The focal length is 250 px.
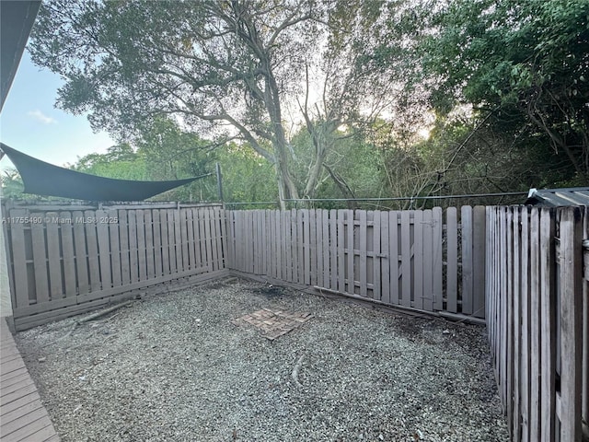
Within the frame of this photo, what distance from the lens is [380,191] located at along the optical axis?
648 cm

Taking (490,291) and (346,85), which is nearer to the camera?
(490,291)

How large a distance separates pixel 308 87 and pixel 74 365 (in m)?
7.39

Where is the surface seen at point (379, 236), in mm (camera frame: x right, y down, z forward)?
(1171, 209, 3445)

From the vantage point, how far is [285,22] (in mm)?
6195

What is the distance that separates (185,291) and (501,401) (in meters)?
4.52

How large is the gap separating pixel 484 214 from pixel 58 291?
5598 millimetres

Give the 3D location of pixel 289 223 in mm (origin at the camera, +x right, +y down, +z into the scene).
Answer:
(-92, 42, 4543)

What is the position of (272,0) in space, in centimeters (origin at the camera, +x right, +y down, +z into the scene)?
(-51, -516, 587)

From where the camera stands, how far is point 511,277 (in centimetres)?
131

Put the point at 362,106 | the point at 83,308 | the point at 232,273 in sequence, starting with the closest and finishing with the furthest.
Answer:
the point at 83,308
the point at 232,273
the point at 362,106

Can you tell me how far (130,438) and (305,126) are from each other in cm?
840

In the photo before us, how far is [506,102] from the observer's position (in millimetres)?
3410

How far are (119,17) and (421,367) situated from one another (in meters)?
7.54

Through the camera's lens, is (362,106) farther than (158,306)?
Yes

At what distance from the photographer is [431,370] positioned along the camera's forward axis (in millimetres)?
2166

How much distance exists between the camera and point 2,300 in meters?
3.05

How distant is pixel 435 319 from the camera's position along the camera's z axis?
3031 mm

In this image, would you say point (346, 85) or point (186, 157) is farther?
point (186, 157)

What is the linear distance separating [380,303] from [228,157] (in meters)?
9.93

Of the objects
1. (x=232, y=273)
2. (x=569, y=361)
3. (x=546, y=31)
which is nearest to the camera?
(x=569, y=361)

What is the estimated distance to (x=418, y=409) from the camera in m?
1.77

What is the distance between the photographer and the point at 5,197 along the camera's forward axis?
3357 millimetres
